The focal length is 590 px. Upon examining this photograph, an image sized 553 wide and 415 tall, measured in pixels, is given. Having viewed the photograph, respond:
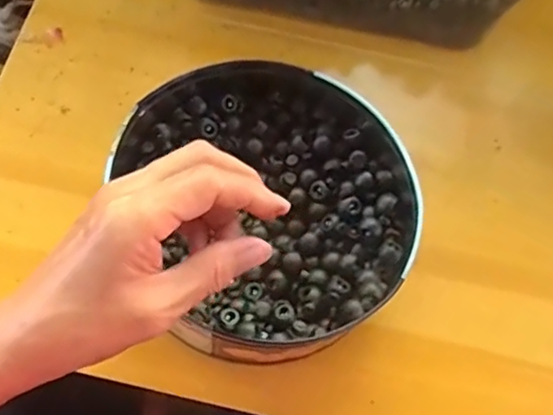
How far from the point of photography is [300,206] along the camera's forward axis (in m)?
0.41

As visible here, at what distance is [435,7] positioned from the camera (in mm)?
456

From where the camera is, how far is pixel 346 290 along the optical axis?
0.38m

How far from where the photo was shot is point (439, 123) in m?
0.48

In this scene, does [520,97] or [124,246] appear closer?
[124,246]

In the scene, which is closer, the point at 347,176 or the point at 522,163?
the point at 347,176

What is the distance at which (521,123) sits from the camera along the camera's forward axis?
0.48 m

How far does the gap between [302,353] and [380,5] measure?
273 mm

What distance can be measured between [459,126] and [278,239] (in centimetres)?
18.3

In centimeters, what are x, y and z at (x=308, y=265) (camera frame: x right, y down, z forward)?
(2.2, 3.9, 40.0)

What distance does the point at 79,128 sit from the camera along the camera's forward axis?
450mm

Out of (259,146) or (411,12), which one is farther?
(411,12)

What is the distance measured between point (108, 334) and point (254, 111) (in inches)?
8.59

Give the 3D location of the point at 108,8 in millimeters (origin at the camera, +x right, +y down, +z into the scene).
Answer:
(-139, -165, 484)

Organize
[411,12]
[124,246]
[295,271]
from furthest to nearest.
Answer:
[411,12]
[295,271]
[124,246]

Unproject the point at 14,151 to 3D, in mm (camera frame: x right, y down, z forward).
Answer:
(-196, -42, 435)

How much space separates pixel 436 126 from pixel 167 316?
29.9cm

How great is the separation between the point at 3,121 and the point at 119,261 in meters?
0.25

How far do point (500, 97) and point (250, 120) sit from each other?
214mm

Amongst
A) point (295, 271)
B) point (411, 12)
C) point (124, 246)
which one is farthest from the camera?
point (411, 12)

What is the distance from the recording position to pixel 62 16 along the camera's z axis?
47.2 centimetres

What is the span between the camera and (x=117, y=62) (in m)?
0.47

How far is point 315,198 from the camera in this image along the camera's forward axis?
0.41 metres
